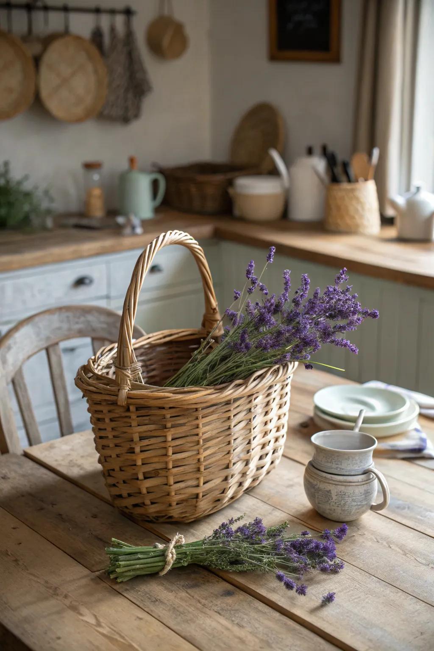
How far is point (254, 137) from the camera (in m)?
3.438
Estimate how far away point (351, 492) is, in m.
1.085
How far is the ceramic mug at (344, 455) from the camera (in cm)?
107.9
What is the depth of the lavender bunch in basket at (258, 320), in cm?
108.8
